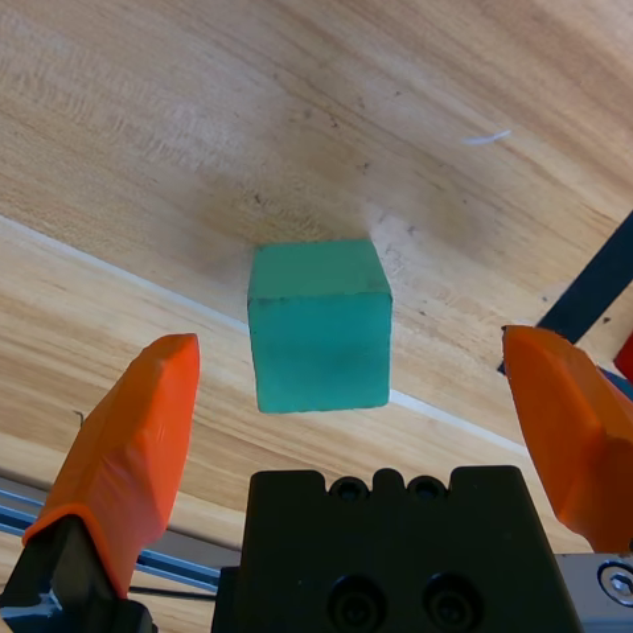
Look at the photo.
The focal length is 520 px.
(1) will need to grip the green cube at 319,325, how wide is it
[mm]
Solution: approx. 40 millimetres
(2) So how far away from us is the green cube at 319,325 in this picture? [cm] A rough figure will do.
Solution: approx. 15 centimetres
